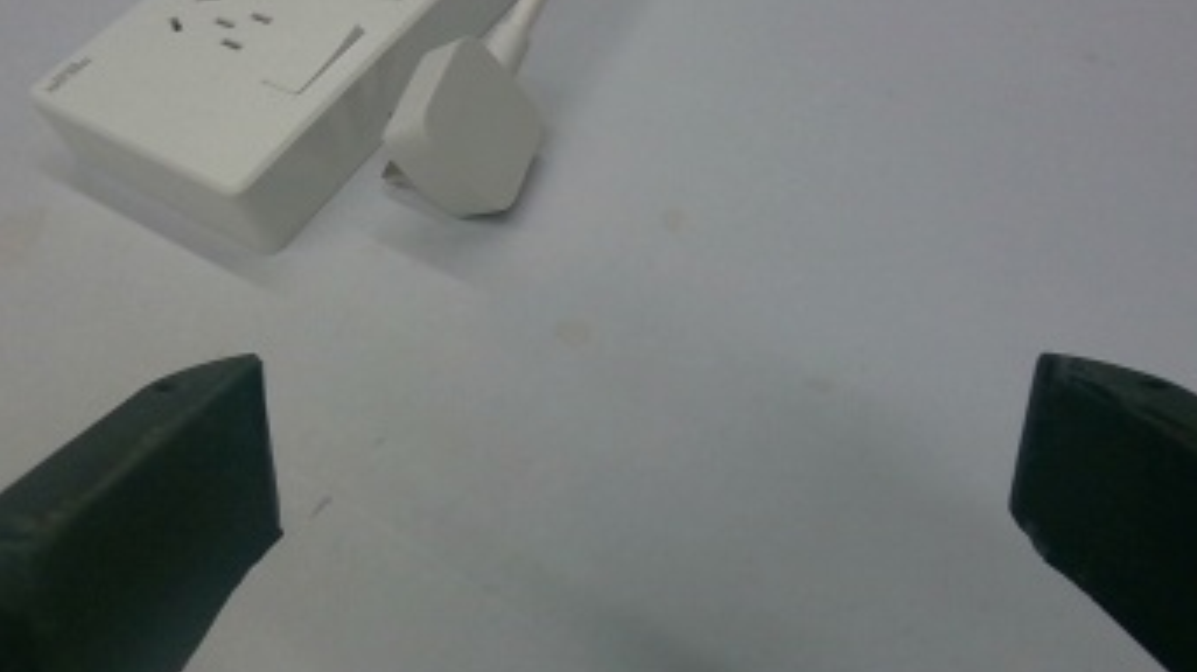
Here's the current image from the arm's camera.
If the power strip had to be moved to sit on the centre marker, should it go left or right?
right

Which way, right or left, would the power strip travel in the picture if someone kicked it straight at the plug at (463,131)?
right

